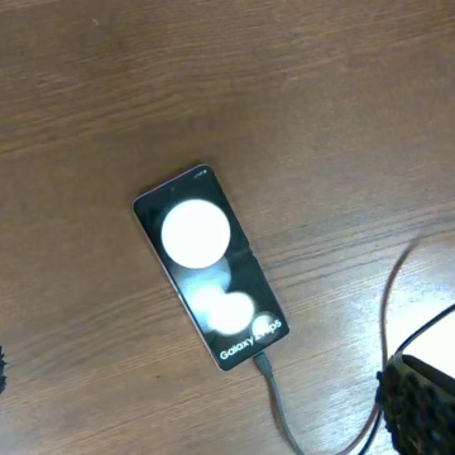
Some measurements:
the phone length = 0.16m
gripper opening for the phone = 0.07m
